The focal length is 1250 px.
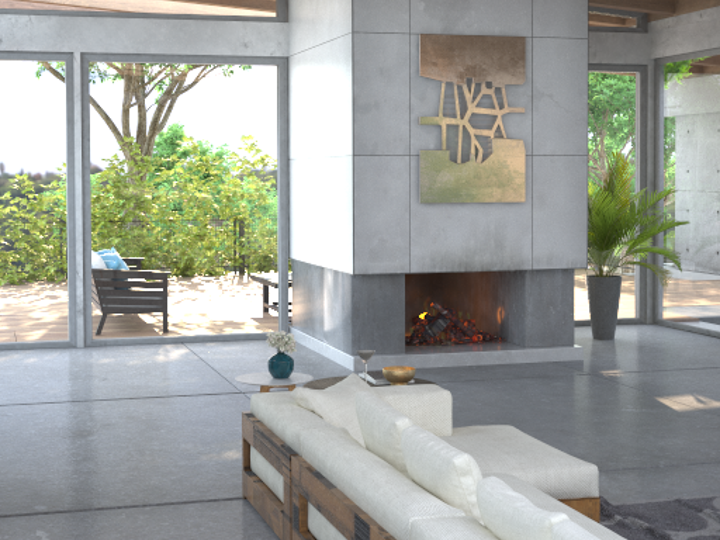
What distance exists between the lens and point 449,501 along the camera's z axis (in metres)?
4.04

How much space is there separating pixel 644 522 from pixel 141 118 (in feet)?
23.4

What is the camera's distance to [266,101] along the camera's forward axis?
463 inches

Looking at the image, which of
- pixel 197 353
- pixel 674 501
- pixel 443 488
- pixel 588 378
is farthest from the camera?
pixel 197 353

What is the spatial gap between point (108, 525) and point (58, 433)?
2.09 meters

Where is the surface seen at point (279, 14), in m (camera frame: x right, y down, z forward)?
(-0.76, -2.41, 11.68)

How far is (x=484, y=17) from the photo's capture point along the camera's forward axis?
396 inches

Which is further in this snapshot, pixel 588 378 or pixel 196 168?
pixel 196 168

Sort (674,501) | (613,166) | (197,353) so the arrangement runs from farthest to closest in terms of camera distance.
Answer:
(613,166) > (197,353) > (674,501)

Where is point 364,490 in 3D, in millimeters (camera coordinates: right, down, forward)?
(16, 746, 4267)

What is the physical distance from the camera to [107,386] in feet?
30.4

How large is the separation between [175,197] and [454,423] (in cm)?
468

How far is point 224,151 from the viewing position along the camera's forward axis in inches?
460

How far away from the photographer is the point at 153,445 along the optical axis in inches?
285

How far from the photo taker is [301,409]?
555cm

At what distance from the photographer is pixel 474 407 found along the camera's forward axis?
842 centimetres

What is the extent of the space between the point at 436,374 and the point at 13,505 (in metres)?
4.46

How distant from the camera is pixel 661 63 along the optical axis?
12738 mm

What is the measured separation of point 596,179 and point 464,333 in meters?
2.96

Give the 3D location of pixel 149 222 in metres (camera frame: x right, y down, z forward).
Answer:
(-1.95, -0.44, 11.52)

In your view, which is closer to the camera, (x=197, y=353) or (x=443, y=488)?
(x=443, y=488)

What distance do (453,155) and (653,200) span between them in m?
2.51
